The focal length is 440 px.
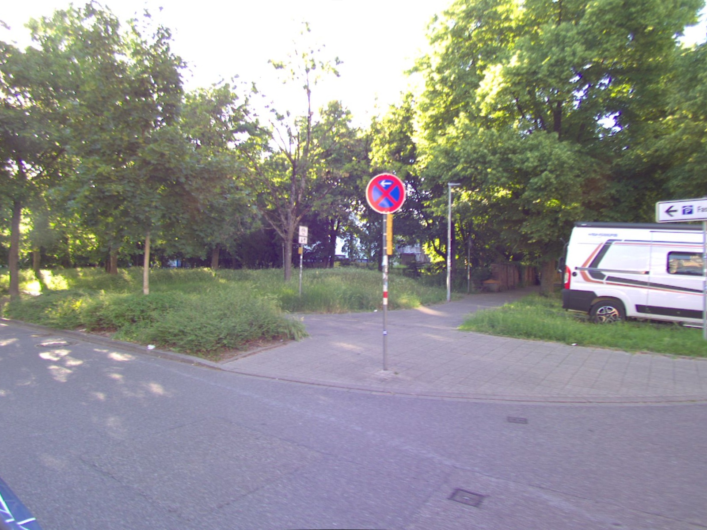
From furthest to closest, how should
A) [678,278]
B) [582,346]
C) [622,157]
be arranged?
[622,157], [678,278], [582,346]

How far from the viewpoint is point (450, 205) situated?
21.4 metres

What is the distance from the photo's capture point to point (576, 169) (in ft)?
56.4

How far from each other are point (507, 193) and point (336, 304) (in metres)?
9.03

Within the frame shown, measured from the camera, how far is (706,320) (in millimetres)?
10121

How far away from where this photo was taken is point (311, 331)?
1034 centimetres

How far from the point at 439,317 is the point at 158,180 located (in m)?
8.53

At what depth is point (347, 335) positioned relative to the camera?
964 centimetres

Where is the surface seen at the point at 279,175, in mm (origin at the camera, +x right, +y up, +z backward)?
(-5019, 5891, -29489)

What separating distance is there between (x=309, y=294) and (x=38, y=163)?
11.3 m

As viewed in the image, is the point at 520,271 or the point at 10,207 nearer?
the point at 10,207

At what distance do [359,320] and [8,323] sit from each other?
1014cm

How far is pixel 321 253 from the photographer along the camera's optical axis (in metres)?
35.3

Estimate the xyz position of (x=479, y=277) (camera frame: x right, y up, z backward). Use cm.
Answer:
(754, -73, -2680)

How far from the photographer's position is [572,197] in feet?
55.5

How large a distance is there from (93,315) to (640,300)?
42.2 feet

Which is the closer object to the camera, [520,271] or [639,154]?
[639,154]

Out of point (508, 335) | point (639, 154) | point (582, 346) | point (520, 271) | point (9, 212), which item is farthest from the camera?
point (520, 271)

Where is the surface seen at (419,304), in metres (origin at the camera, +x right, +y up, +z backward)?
(2.28, -1.35, -15.49)

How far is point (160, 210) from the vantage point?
10.6m

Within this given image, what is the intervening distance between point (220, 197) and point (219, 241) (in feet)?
3.99

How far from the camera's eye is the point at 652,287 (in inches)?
415

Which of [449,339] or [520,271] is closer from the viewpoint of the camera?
[449,339]
